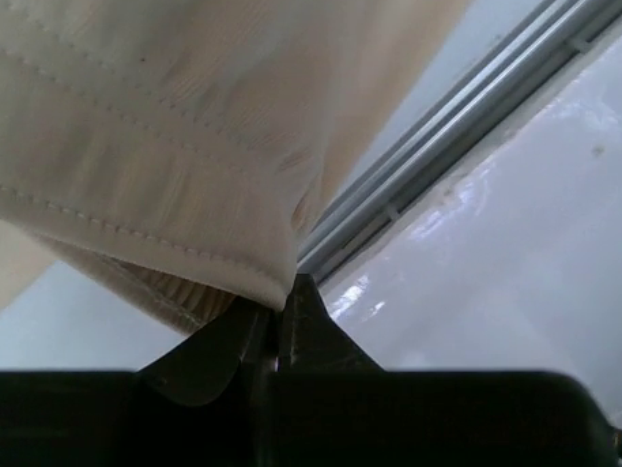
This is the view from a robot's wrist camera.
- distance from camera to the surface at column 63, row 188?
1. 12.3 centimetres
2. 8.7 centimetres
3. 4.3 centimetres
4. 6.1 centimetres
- 1. 12.3 centimetres
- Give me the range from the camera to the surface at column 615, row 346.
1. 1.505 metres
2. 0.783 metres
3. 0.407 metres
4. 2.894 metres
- 3. 0.407 metres
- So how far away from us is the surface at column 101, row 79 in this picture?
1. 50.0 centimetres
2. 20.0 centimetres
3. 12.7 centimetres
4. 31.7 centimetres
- 3. 12.7 centimetres
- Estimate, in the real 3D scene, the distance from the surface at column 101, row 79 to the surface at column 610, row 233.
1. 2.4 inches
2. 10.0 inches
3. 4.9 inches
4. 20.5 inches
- 2. 10.0 inches
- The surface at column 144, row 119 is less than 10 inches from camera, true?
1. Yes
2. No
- 1. Yes
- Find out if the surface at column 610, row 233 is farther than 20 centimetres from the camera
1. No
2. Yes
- 2. Yes
